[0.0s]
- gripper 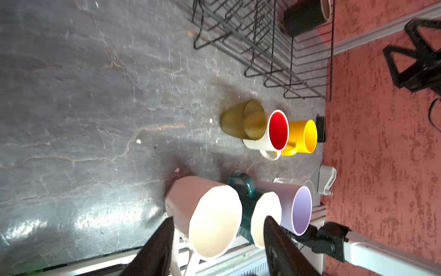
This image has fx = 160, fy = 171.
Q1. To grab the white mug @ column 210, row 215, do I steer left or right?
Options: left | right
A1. left

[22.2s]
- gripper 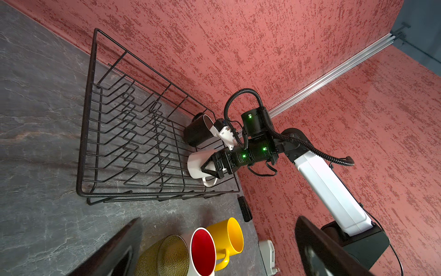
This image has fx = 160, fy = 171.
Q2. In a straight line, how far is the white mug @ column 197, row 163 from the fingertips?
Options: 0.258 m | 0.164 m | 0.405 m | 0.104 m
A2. 0.405 m

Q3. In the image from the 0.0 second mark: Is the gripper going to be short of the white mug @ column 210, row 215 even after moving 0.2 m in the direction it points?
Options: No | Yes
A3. No

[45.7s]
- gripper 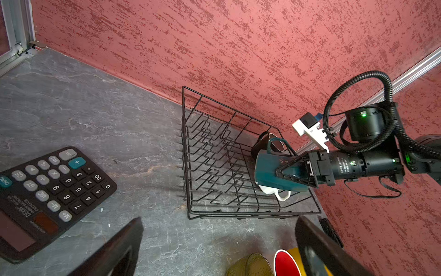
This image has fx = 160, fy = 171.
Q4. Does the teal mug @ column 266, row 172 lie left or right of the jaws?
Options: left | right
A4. right

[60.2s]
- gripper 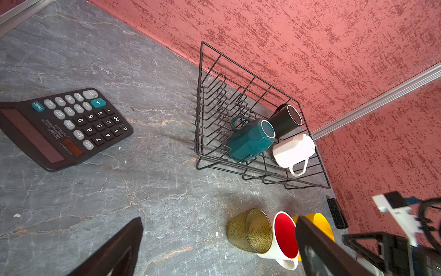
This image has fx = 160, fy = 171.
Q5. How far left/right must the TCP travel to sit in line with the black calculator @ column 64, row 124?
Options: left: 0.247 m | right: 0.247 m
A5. left: 0.247 m

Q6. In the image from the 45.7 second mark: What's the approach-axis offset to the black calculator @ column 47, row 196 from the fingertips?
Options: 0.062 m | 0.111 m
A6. 0.111 m

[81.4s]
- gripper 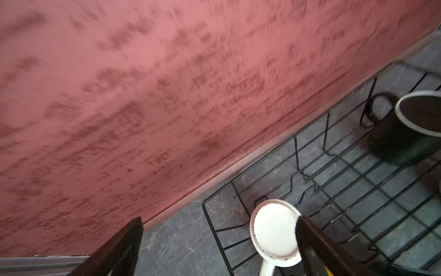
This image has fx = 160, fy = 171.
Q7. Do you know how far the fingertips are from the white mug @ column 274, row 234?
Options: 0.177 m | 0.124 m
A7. 0.177 m

